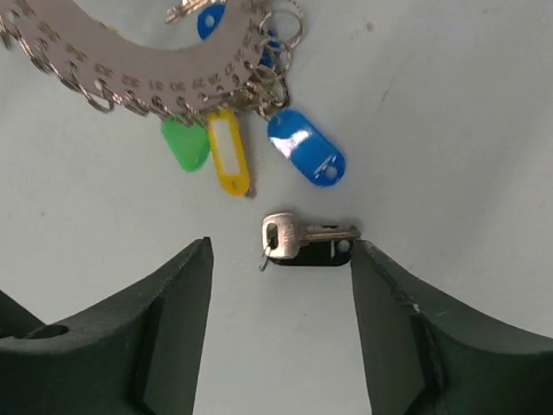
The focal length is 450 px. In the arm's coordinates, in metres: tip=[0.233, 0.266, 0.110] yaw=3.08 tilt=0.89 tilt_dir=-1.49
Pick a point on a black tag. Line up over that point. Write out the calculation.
Black tag: pixel (310, 255)
Spot straight below the gripper: (314, 228)
Gap right in the image ≈ -0.003 m
Gap up in the image ≈ -0.015 m
Image right, in the arm's axes = (cos(yaw), sin(yaw)) = (cos(3.08), sin(3.08)) = (-0.998, 0.062)
Image up, in the arm's axes = (-sin(yaw), cos(yaw)) = (-0.062, -0.998)
Move = gap right × image right + gap up × image up = -0.003 × (-0.998, 0.062) + (-0.015) × (-0.062, -0.998) = (0.004, 0.015) m
Target = tip + move = (0.233, 0.266) + (0.004, 0.015) = (0.237, 0.281) m
Distance to move = √(0.004² + 0.015²) = 0.016 m
Lined up already (within 0.02 m)? 0.016 < 0.02, so yes
